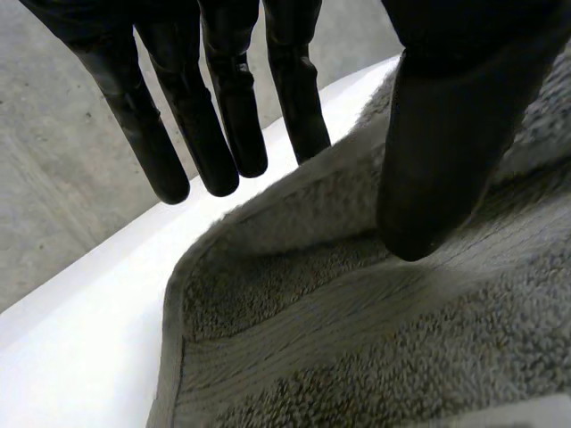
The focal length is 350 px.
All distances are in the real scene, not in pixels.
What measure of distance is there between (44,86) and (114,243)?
0.716 feet

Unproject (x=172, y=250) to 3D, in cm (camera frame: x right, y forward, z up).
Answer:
(-10.0, 30.9, -2.9)

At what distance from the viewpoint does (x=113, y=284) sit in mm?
303

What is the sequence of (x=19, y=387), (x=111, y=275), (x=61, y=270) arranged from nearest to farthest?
(x=19, y=387), (x=111, y=275), (x=61, y=270)

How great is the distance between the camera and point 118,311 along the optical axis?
25.0cm

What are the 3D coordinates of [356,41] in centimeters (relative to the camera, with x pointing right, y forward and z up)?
(18.9, 94.1, 47.5)

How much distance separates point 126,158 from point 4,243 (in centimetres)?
18.1

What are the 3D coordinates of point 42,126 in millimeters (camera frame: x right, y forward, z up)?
(-305, 434, 114)

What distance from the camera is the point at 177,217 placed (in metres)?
0.40

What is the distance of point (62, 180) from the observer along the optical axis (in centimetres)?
44.5

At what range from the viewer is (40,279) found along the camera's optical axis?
0.42 m

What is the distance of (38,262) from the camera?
42.2cm

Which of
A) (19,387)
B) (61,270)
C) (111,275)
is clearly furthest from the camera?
(61,270)

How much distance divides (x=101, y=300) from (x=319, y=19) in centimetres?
80.6

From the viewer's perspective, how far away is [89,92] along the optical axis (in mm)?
474

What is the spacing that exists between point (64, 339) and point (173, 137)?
37.2 cm

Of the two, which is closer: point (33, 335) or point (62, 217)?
point (33, 335)

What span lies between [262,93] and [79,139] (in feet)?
1.17

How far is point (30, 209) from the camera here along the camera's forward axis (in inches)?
16.53

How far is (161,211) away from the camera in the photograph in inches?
18.38

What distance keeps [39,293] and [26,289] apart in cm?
3.7

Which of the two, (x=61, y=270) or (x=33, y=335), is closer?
(x=33, y=335)
